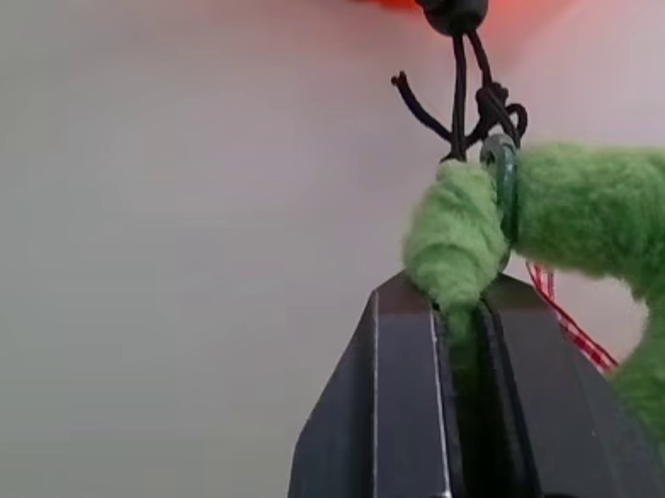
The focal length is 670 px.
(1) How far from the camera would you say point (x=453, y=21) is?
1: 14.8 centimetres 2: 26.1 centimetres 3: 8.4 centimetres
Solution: 1
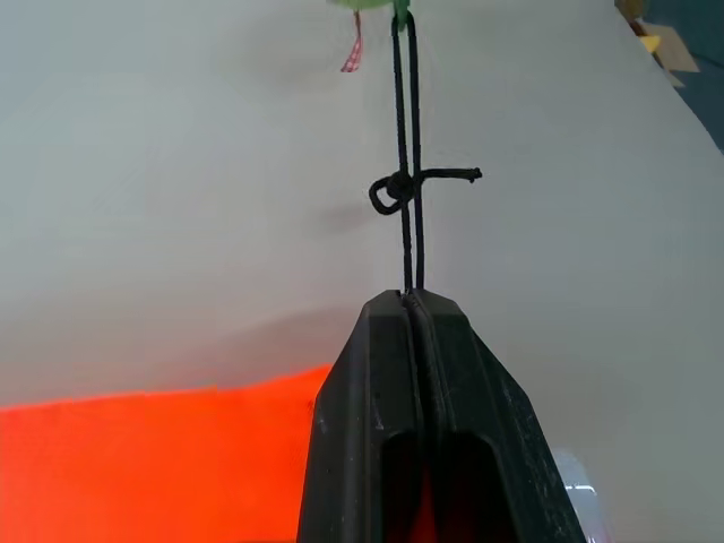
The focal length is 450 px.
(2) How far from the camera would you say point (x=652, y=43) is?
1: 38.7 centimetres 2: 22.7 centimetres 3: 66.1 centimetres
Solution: 2
